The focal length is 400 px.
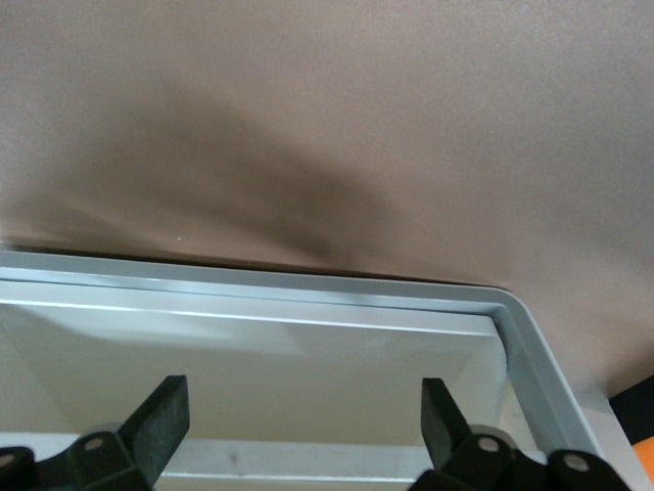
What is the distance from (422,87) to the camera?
5.49 inches

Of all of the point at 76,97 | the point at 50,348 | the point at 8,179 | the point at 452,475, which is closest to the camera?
the point at 452,475

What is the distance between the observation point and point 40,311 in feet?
0.586

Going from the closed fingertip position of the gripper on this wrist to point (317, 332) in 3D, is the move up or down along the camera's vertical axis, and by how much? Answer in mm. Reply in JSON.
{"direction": "up", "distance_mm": 22}

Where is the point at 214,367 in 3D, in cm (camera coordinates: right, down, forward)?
(-6.1, 6.2, 20.9)

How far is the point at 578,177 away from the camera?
162 mm

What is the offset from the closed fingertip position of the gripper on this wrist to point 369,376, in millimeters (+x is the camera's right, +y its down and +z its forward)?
(32, 7, 51)

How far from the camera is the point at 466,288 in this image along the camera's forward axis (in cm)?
20.5

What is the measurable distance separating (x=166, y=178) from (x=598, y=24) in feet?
0.542

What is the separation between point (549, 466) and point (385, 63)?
12.9 cm

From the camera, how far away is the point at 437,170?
0.161 m

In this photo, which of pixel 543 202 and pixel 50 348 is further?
pixel 50 348

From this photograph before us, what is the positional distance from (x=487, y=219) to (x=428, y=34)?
0.085 meters

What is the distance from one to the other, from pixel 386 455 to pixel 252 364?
88 mm

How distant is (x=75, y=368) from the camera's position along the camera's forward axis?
0.208 metres

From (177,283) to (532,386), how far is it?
168 mm

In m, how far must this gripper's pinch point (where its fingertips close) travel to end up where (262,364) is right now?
0.050

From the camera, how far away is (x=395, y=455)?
0.147 metres

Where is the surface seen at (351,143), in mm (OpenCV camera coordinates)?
(8, -41, 154)

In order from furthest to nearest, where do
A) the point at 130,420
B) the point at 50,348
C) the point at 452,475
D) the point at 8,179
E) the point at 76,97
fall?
the point at 50,348
the point at 8,179
the point at 76,97
the point at 130,420
the point at 452,475

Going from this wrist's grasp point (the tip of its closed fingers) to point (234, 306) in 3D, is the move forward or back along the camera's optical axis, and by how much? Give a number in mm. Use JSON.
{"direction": "forward", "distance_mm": 22}

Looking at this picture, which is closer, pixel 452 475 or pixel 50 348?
pixel 452 475

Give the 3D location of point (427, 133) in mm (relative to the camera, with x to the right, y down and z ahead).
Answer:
(37, -44, 151)

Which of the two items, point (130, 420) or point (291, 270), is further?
point (291, 270)

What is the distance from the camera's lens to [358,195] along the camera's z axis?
17.0cm

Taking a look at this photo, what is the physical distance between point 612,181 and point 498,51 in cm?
7.9

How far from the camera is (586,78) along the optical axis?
0.136 meters
